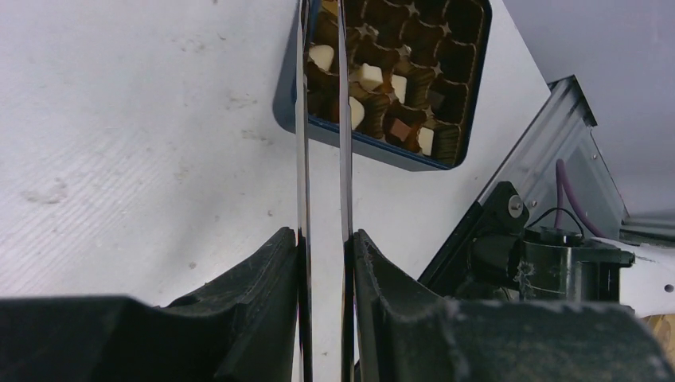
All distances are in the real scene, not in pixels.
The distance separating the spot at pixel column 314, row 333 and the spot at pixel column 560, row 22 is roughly 51.1 cm.
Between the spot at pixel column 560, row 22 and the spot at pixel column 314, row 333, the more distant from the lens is the spot at pixel column 560, row 22.
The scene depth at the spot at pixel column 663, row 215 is 56.1 cm.
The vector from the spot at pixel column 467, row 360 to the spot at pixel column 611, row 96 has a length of 62.8 cm.
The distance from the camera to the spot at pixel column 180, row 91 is 27.5 cm.
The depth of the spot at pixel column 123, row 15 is 25.6 cm.
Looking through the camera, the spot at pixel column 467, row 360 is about 2.9 cm away.
